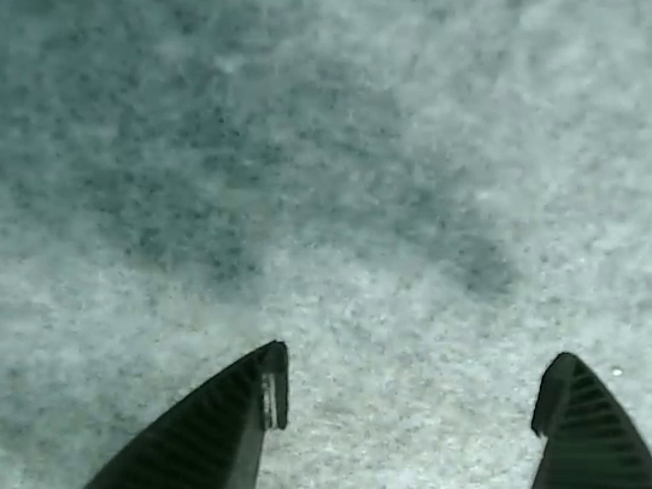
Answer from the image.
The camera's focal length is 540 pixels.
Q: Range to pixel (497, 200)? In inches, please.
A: It's 4.5 inches away.
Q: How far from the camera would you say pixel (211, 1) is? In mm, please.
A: About 98 millimetres from the camera.
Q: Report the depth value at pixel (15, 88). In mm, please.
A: Estimated at 107 millimetres.
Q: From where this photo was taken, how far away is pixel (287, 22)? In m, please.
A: Around 0.100 metres.
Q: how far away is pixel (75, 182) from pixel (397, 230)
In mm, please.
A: 69 millimetres or so.
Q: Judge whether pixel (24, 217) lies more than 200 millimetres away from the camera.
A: No
